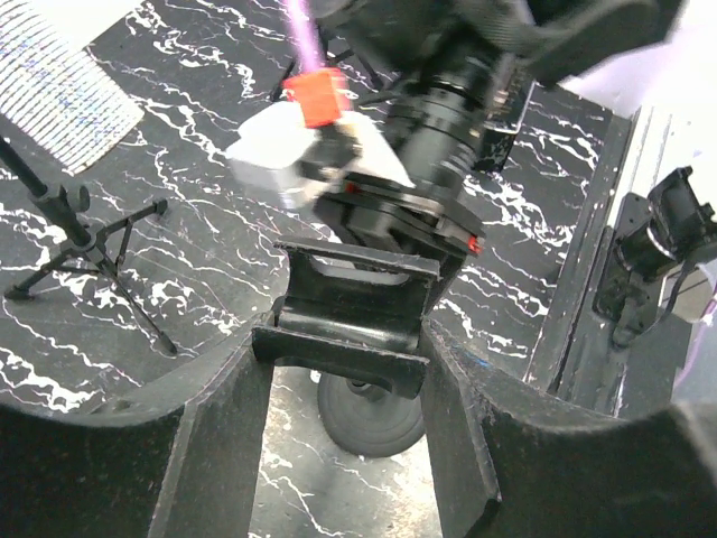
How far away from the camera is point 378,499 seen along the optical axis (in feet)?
1.324

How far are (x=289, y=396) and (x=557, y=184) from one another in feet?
1.462

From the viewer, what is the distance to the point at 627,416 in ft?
1.518

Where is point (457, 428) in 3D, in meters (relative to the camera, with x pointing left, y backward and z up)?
(-0.023, -0.093, -0.033)

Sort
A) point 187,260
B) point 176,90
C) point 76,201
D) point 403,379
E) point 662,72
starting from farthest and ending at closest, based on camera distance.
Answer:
point 662,72
point 176,90
point 187,260
point 76,201
point 403,379

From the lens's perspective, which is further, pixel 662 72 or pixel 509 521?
pixel 662 72

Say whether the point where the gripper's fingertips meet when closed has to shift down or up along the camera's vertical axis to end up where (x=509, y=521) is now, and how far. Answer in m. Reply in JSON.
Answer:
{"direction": "down", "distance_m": 0.022}

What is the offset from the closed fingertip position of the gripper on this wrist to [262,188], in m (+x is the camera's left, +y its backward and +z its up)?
(0.036, -0.040, 0.054)

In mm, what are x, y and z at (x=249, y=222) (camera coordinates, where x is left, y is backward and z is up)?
(118, -512, 58)

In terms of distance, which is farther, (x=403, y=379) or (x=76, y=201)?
(x=76, y=201)

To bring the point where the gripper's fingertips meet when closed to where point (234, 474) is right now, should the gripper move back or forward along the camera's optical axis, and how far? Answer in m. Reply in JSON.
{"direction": "back", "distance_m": 0.049}

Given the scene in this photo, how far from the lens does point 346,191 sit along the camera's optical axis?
0.739 feet

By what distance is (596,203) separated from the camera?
587 millimetres

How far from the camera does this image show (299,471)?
1.331 feet

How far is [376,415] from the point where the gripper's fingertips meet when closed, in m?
0.311

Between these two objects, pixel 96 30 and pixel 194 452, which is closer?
pixel 194 452

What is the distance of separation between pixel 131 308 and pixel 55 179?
0.643 ft

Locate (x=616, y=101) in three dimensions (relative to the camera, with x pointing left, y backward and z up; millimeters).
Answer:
(-419, -682, 269)

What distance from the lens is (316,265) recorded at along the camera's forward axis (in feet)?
0.444

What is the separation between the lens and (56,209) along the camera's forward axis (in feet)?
1.081

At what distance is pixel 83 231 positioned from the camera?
1.228 feet

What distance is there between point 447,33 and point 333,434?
349 millimetres

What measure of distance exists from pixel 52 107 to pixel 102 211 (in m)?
0.376

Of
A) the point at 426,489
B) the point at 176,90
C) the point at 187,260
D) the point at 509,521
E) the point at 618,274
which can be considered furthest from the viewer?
the point at 176,90

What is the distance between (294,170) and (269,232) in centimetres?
34.4

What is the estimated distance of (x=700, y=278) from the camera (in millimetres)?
551

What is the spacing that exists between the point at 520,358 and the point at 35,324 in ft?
1.660
